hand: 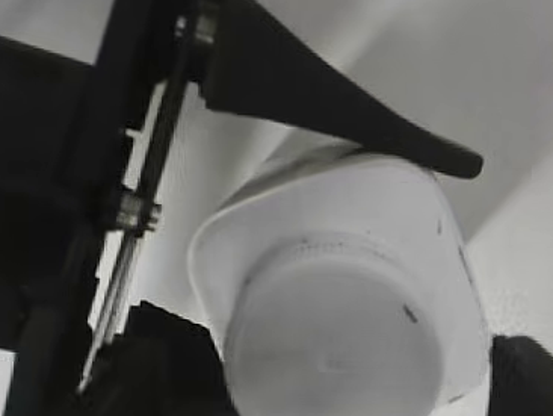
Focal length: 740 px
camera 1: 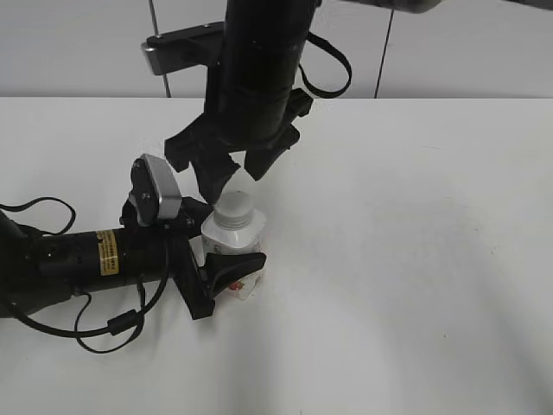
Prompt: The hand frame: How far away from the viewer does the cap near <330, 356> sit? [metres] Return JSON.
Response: {"value_m": 0.126}

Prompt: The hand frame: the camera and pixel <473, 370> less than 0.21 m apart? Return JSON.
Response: {"value": true}

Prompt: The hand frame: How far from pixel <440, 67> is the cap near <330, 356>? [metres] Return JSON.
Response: {"value_m": 0.136}

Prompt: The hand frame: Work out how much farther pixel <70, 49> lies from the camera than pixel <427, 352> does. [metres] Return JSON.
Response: {"value_m": 0.133}

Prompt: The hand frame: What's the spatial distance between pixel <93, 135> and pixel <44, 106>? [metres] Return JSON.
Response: {"value_m": 0.010}

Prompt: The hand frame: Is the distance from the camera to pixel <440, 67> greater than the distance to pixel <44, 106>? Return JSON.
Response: {"value": true}

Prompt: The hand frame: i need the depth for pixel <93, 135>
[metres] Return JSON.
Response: {"value_m": 0.147}

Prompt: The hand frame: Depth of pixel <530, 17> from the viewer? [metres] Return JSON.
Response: {"value_m": 0.227}

